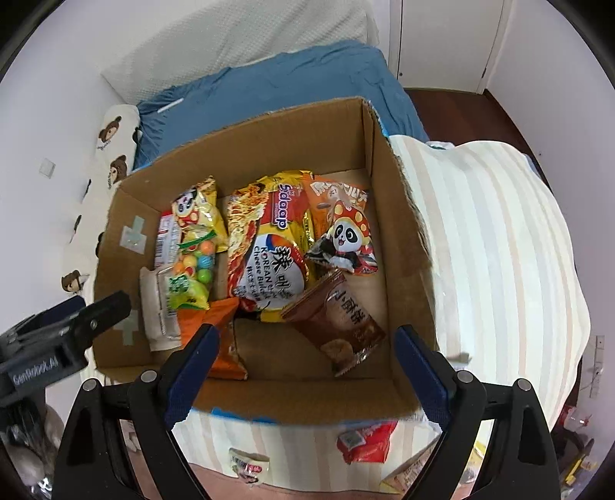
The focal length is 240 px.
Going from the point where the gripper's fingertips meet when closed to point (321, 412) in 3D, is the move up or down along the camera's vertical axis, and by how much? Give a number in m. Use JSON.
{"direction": "down", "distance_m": 0.058}

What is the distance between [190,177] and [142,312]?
0.194m

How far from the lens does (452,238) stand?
0.692 ft

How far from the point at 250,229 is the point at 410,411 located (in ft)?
0.700

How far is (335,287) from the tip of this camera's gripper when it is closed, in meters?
0.076

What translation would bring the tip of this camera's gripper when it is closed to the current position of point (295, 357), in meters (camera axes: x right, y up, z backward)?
(-0.012, -0.061, -0.100)

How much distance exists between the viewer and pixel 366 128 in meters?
0.193

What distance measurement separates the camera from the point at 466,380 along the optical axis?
0.208 feet

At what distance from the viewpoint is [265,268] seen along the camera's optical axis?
225 millimetres

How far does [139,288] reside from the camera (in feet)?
0.895

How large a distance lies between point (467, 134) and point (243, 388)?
169.8 centimetres

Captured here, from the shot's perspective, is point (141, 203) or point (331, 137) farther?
point (141, 203)

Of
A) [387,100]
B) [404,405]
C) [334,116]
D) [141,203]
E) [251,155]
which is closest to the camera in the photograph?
[404,405]

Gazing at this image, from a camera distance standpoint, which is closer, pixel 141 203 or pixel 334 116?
pixel 334 116

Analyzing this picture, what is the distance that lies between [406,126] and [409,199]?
692 mm

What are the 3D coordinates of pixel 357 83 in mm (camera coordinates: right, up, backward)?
(201, 695, -723)

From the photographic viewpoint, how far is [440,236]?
0.708 feet

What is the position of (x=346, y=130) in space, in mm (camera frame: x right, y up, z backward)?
(39, 129, -207)

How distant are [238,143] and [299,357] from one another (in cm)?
22.8

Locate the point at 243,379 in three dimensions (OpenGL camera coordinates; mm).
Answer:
(-66, -124, -223)

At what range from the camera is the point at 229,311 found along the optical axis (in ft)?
0.749

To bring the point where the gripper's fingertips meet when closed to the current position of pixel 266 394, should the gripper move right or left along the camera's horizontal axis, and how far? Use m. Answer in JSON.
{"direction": "left", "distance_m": 0.033}

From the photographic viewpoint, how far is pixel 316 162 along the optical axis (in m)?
0.252

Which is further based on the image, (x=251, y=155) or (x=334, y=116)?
(x=251, y=155)

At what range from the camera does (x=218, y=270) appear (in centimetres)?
27.9

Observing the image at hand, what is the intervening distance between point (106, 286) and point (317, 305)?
262mm

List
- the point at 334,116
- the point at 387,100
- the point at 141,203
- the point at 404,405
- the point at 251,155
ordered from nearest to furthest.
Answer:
the point at 404,405 < the point at 334,116 < the point at 251,155 < the point at 141,203 < the point at 387,100
